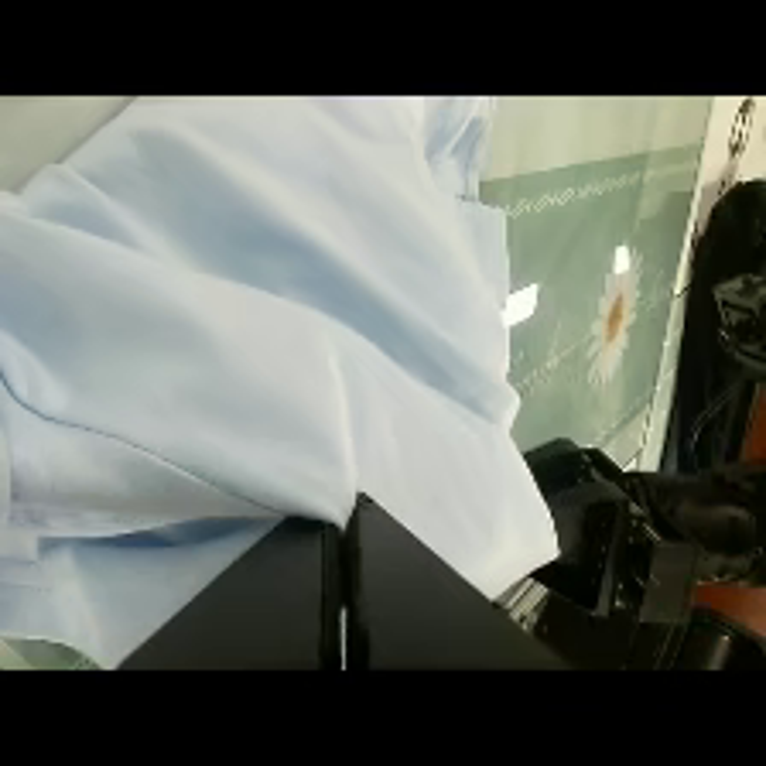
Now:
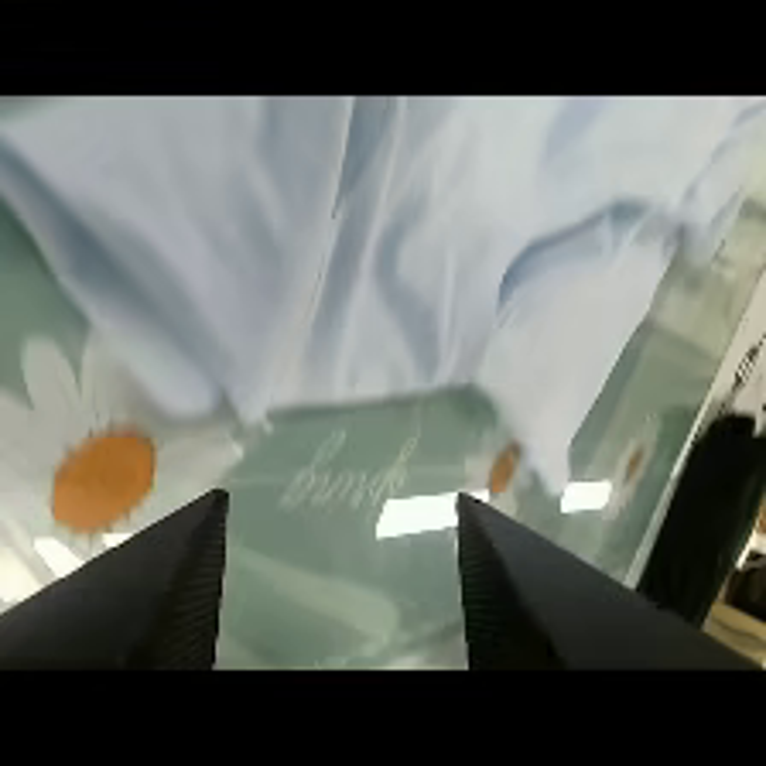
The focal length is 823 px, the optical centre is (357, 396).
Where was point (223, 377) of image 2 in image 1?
out of view
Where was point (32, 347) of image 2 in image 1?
out of view
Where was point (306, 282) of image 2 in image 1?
out of view
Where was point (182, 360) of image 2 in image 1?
out of view
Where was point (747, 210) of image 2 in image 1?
out of view
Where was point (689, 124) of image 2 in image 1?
out of view
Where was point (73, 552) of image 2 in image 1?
out of view
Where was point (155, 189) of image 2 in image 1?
out of view
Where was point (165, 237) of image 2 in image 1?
out of view
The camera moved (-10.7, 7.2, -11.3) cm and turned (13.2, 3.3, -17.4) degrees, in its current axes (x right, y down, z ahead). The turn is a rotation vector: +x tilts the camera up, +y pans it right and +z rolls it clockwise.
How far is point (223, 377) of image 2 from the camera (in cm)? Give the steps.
Match in image 1: out of view, so can't triangulate
Estimated depth ~ 29.1 cm
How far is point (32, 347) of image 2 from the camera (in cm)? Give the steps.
Match in image 1: out of view, so can't triangulate
Estimated depth ~ 22.8 cm
